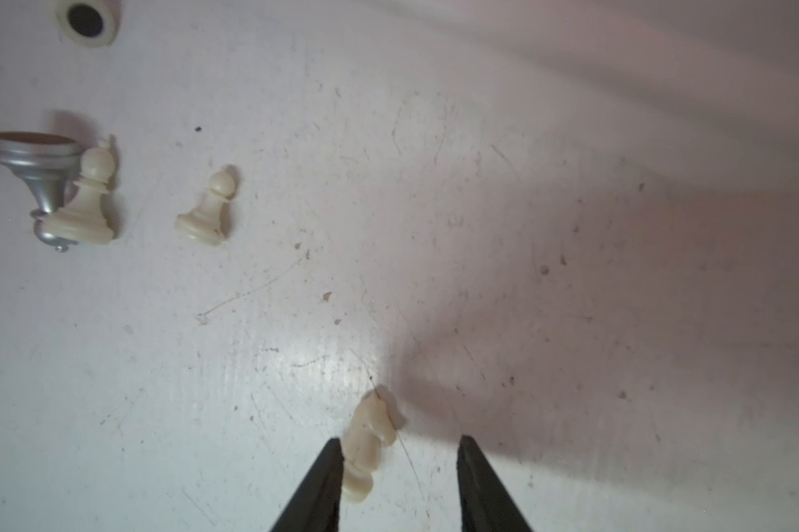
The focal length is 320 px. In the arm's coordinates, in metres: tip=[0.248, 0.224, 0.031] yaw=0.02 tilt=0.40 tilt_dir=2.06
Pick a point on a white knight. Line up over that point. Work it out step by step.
White knight: at (371, 444)
Going straight down, the gripper lands at: (417, 407)
Gap right in the image ≈ -0.015 m
Gap up in the image ≈ -0.010 m
Image right, in the arm's axes = (cos(yaw), sin(yaw)) = (cos(0.02), sin(0.02)) = (1.000, 0.020)
Image up, in the arm's axes = (-sin(yaw), cos(yaw)) = (-0.020, 1.000)
Move = gap right × image right + gap up × image up = -0.015 × (1.000, 0.020) + (-0.010) × (-0.020, 1.000) = (-0.015, -0.010) m
Target = tip + move = (0.248, 0.224) + (-0.015, -0.010) = (0.233, 0.214) m
Length of the move = √((-0.015)² + (-0.010)²) = 0.018 m
Lined up before moving (within 0.02 m)? 0.018 < 0.02, so yes
